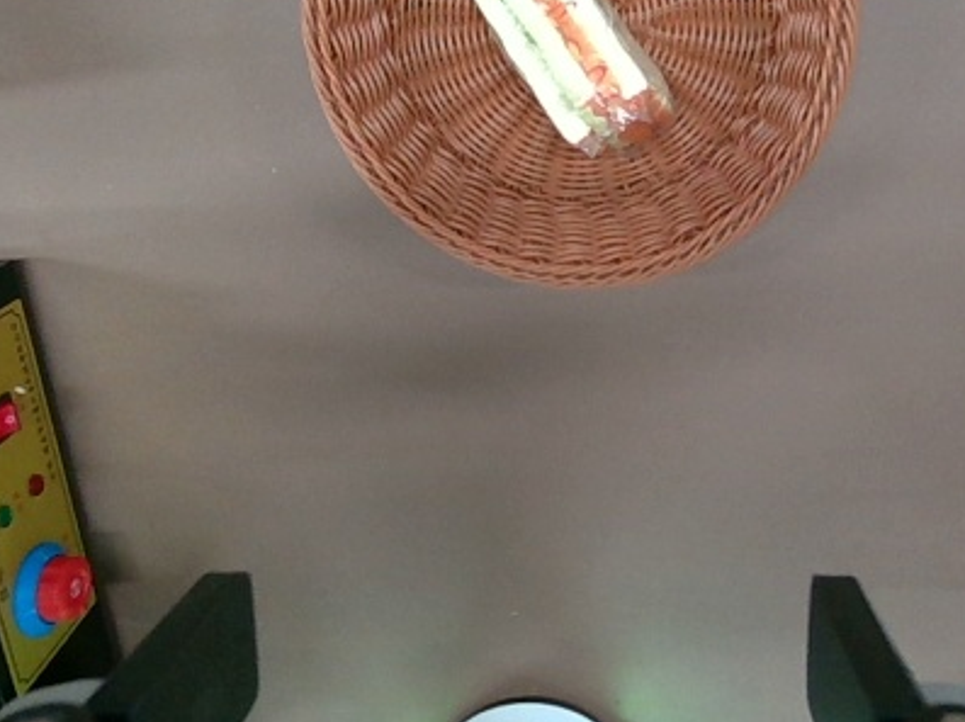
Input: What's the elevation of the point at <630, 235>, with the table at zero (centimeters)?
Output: 3.6
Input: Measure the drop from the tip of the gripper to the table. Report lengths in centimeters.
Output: 43.3
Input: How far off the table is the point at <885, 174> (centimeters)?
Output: 0.0
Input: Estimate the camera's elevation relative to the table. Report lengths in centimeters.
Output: 56.9
